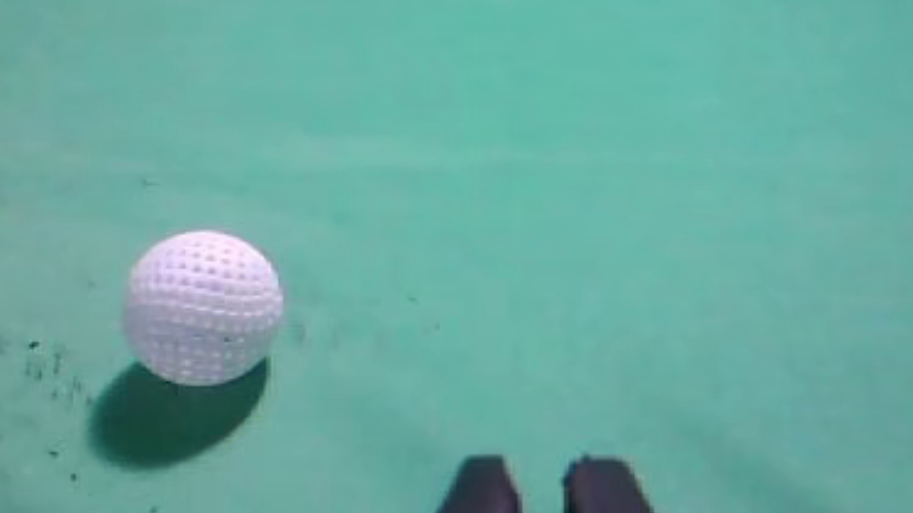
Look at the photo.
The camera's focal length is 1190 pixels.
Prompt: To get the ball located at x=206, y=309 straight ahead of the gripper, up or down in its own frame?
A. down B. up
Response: A

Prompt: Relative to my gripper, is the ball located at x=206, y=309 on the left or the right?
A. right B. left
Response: B

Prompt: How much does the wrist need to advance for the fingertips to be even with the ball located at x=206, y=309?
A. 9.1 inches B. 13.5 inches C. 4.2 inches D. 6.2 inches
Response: D

